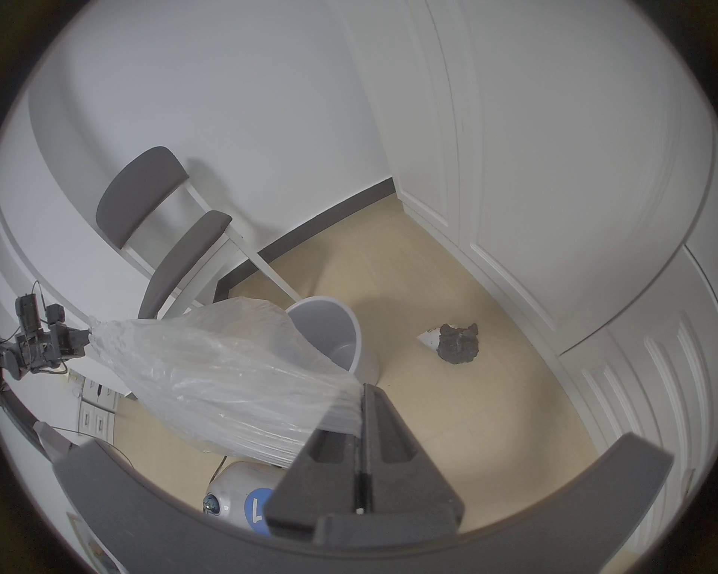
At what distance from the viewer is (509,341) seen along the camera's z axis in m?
0.427

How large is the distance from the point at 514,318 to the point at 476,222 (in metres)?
0.284

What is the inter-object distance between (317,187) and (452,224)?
2.103 feet

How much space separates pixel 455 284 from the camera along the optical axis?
0.579 metres

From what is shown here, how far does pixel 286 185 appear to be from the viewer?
78.4 cm

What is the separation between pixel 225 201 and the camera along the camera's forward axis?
2.357ft

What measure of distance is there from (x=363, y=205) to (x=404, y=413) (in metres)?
0.948

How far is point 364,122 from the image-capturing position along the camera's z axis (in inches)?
26.91

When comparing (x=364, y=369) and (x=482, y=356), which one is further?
(x=482, y=356)

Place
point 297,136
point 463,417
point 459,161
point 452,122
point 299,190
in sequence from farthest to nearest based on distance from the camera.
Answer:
point 299,190, point 297,136, point 463,417, point 459,161, point 452,122

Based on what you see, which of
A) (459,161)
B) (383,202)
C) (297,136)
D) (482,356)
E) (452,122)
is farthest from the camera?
(383,202)

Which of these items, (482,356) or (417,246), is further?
(417,246)

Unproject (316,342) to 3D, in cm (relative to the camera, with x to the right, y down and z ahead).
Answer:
(-11.8, 15.3, 51.9)

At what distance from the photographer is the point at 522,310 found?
0.370 meters

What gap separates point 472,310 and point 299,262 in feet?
2.542

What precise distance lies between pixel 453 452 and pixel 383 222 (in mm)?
881

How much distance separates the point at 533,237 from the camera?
0.259 metres

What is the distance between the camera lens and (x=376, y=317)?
24.27 inches

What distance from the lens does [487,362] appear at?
0.424 metres

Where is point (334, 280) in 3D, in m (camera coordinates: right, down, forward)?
(-0.097, -0.031, 0.772)

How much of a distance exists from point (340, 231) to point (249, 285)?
0.577 meters

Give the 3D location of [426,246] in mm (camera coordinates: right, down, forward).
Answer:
(260, -156, 704)

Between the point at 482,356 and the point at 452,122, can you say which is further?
the point at 482,356
